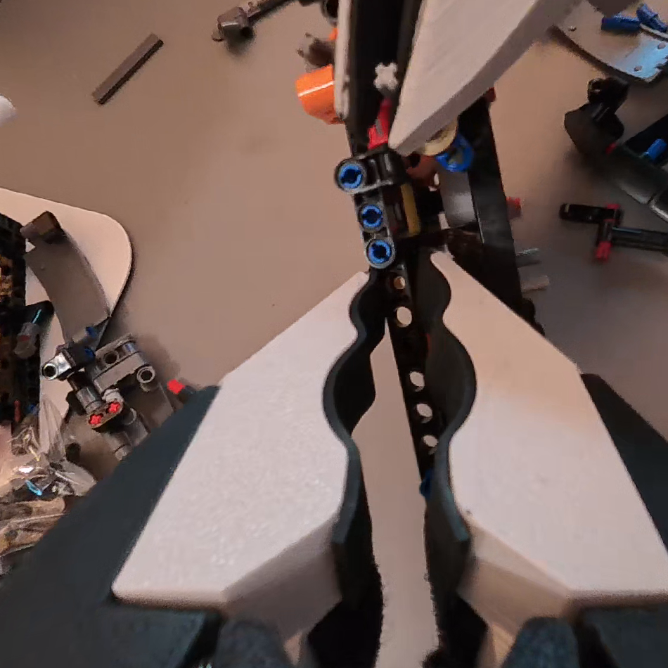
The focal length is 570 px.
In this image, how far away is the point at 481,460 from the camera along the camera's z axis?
7.8 centimetres

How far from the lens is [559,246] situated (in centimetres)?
21.9

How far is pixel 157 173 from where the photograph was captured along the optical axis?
0.30 m

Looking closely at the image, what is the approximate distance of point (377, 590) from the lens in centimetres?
21.0

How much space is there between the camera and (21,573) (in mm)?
71

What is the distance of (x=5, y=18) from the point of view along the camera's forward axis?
37.5 cm

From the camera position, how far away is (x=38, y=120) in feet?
1.11

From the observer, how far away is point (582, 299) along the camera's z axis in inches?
8.29
